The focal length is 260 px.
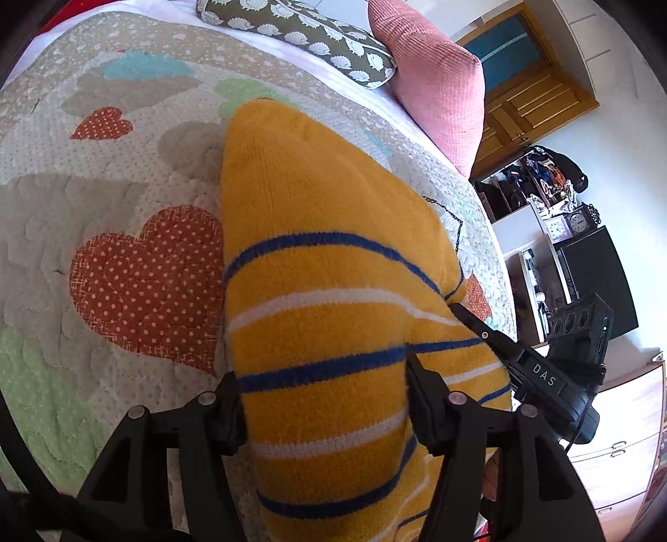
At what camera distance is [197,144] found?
0.144 meters

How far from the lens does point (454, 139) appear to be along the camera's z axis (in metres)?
0.455

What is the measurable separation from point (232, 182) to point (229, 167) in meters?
0.012

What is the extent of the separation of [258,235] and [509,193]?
89.23 inches

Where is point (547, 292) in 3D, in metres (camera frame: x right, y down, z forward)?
(1.514, 0.079, 1.320)

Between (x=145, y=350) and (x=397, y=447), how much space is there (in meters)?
0.114

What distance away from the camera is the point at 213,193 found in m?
0.142

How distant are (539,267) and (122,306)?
202.4 centimetres

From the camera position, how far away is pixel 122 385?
79 millimetres

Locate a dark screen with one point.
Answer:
(596, 284)

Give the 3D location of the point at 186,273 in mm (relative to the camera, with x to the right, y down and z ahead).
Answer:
(-75, -4, 118)

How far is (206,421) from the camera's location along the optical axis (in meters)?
0.065

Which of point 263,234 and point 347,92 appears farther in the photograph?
point 347,92

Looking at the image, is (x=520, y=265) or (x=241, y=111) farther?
(x=520, y=265)

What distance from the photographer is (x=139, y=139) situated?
0.379 ft

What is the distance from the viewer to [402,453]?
76mm

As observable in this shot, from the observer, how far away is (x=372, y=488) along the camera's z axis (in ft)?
0.208

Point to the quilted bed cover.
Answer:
(84, 208)

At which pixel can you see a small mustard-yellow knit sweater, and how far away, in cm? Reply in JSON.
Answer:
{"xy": [316, 267], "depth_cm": 8.3}

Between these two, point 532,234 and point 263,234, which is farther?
point 532,234
